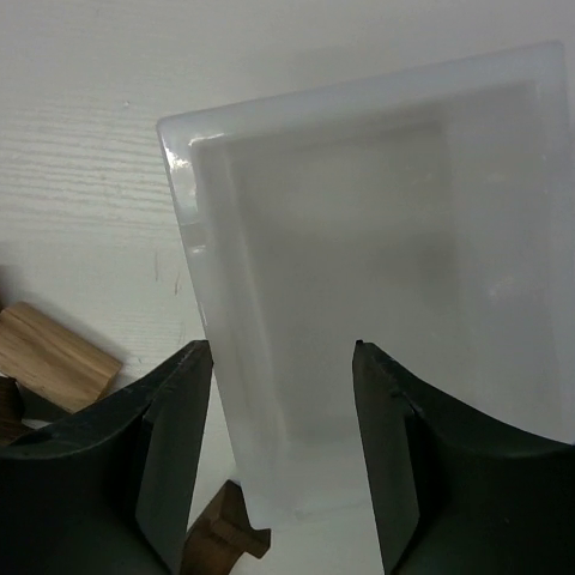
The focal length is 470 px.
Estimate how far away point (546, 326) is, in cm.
23.1
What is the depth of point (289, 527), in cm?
25.8
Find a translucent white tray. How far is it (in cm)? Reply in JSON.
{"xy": [386, 210], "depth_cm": 21.9}
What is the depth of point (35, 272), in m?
0.227
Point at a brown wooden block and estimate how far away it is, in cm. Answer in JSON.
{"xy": [26, 346], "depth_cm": 22.0}
